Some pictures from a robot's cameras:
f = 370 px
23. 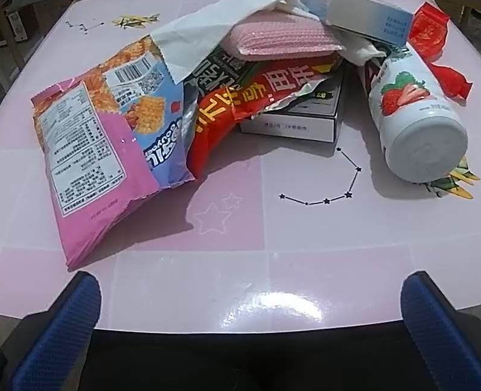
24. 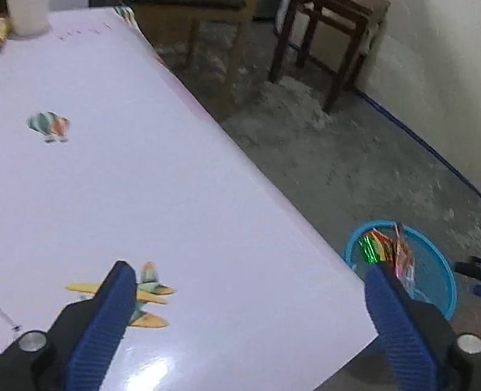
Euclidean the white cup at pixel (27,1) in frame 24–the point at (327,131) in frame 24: 1046 mm
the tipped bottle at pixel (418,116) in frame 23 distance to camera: 216 mm
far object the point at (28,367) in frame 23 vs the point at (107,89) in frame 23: The point at (107,89) in frame 23
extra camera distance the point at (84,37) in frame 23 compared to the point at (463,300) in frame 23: 224 mm
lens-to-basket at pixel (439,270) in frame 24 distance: 661 mm
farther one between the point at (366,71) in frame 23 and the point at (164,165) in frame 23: The point at (366,71) in frame 23
